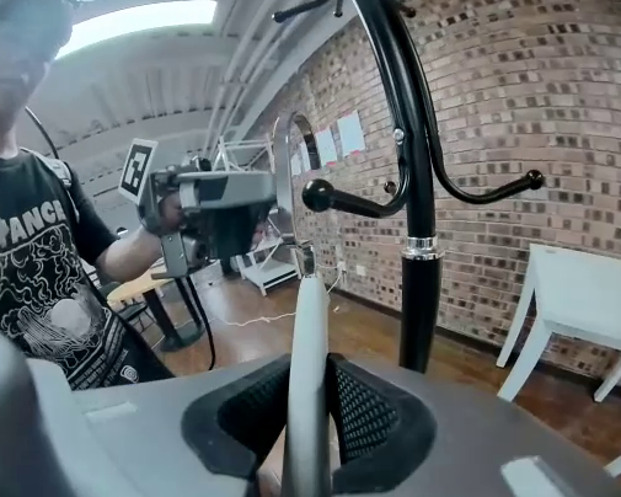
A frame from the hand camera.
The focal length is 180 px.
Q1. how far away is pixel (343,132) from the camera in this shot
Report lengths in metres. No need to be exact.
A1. About 1.32 m.

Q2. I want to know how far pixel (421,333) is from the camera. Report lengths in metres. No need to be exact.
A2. About 0.22 m from the camera.

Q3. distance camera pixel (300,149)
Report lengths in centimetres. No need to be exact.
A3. 180 cm from the camera.

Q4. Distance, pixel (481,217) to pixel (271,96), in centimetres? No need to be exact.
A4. Around 242 cm, point to point.

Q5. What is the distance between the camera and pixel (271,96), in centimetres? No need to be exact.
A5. Roughly 190 cm.

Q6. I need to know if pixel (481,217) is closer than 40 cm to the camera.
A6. No.

